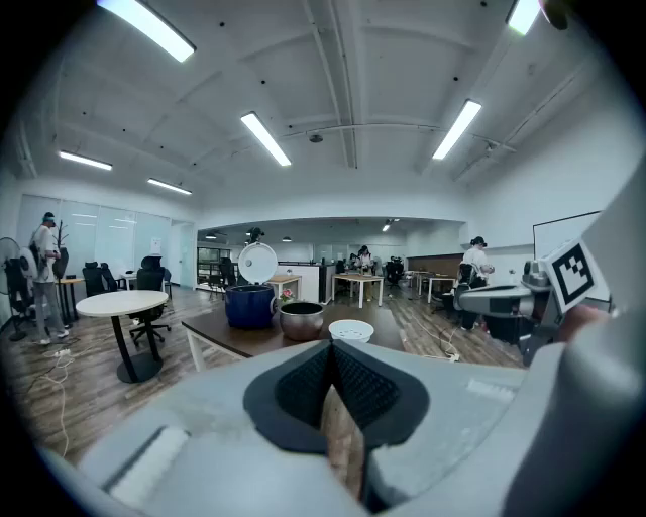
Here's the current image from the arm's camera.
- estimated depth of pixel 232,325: 0.72 m
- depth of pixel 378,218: 3.36 m
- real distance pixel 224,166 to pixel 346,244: 4.58 m
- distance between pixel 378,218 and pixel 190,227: 5.91 m
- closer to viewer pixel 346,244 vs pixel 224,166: pixel 224,166
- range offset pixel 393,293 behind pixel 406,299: 0.79 m
